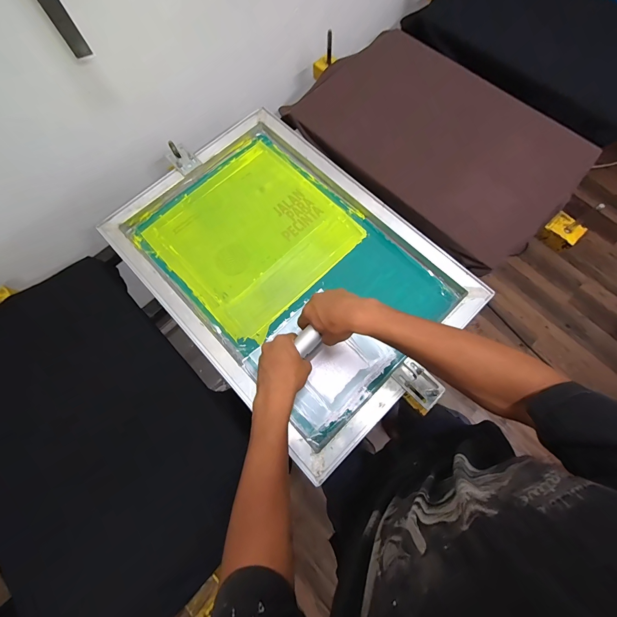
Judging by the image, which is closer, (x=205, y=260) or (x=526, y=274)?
(x=205, y=260)

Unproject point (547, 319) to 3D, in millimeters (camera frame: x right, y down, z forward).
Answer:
(1138, 51, 1431)

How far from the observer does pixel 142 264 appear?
0.600m

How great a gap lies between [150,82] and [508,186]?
2.730ft

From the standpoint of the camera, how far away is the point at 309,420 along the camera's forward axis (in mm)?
530

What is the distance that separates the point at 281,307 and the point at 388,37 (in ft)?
2.425

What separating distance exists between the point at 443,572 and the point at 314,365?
37.7 centimetres

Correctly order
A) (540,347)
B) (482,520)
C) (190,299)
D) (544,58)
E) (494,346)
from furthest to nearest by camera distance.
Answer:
(540,347) → (544,58) → (190,299) → (494,346) → (482,520)

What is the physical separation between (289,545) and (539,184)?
81.1cm

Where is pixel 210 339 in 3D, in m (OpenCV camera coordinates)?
(-0.180, 0.057, 0.554)

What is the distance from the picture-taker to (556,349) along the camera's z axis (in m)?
1.397

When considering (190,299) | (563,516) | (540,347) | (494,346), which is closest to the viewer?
(563,516)

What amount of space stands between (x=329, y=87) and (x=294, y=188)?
1.181 ft

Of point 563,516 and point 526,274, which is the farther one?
point 526,274

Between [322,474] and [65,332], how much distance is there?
0.837m

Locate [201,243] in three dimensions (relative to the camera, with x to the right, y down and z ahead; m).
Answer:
(-0.228, -0.138, 0.644)

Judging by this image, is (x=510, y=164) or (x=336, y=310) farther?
(x=510, y=164)

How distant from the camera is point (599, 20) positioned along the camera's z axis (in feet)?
2.882

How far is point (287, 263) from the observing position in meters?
0.621

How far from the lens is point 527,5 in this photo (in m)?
0.953

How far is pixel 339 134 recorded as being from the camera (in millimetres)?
819

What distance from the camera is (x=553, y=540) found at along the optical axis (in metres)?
0.177

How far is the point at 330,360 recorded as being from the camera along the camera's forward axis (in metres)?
0.564
